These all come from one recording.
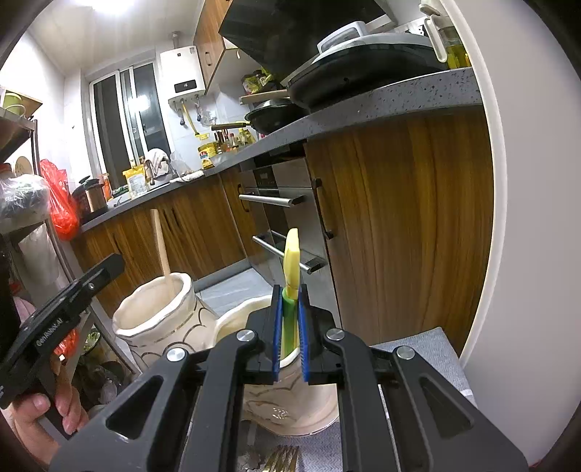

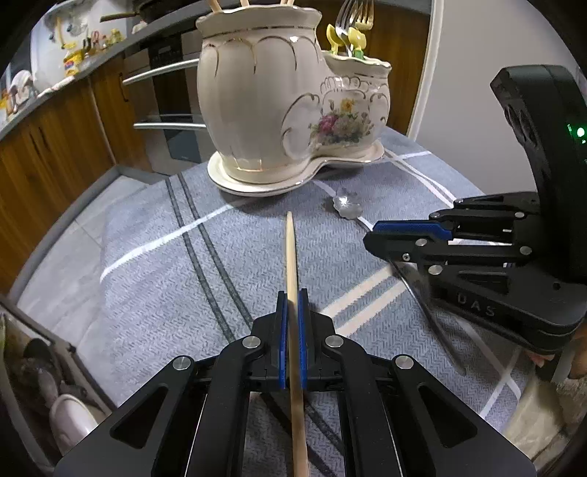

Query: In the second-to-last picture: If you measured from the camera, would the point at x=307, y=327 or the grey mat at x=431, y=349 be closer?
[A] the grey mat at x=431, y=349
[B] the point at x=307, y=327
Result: B
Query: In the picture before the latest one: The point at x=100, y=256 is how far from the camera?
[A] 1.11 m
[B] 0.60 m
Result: A
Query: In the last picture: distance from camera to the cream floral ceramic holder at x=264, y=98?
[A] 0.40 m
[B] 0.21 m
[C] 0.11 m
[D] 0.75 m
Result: C
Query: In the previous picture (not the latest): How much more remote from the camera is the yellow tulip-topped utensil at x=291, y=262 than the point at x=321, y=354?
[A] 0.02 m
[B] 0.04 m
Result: A
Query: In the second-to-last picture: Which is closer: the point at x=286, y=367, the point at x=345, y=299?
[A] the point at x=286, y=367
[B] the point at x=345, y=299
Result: A
